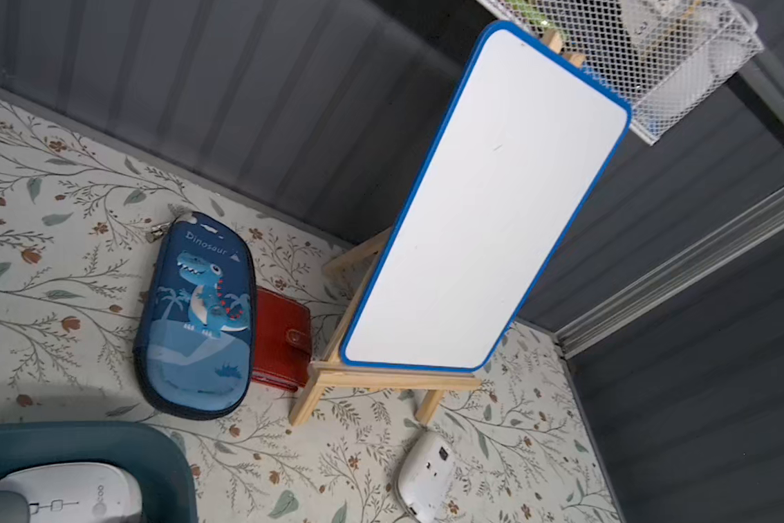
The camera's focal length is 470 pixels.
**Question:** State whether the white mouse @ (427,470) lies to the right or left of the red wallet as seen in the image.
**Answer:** right

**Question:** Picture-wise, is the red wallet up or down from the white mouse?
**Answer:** up

